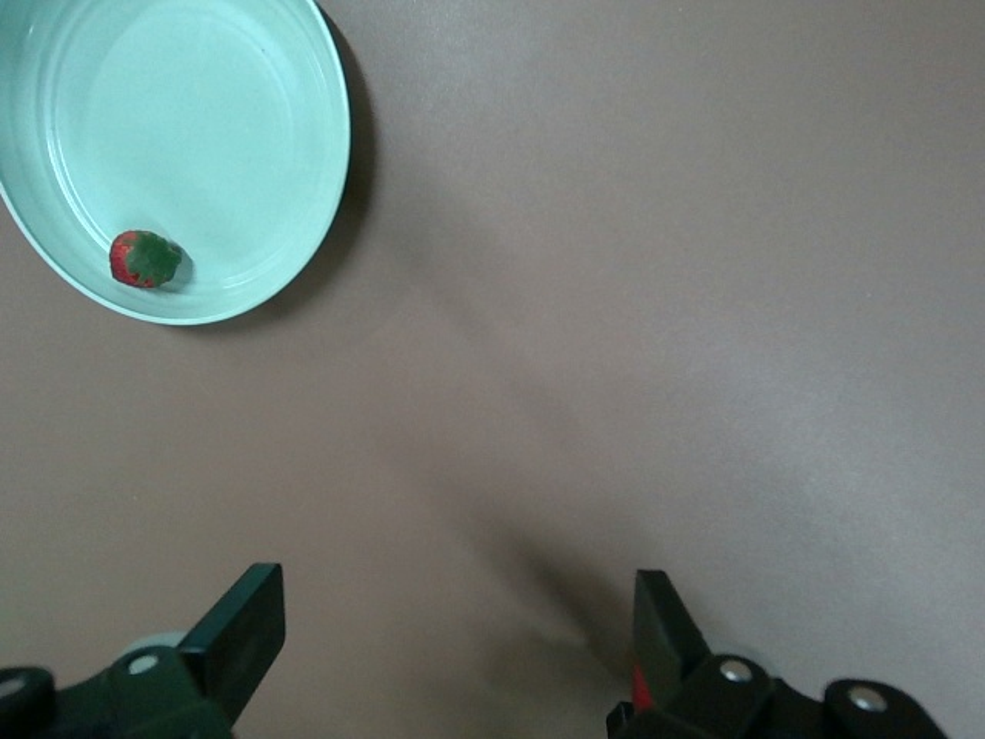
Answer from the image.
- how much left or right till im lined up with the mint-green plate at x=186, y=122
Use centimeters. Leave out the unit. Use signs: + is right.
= -15.5
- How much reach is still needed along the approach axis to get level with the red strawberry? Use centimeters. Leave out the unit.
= 15.1
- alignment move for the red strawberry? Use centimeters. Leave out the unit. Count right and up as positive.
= [-17.2, 10.9]
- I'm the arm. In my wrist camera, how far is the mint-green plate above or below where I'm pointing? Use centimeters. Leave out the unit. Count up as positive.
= 18.3
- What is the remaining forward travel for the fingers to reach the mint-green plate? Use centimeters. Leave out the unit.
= 16.6
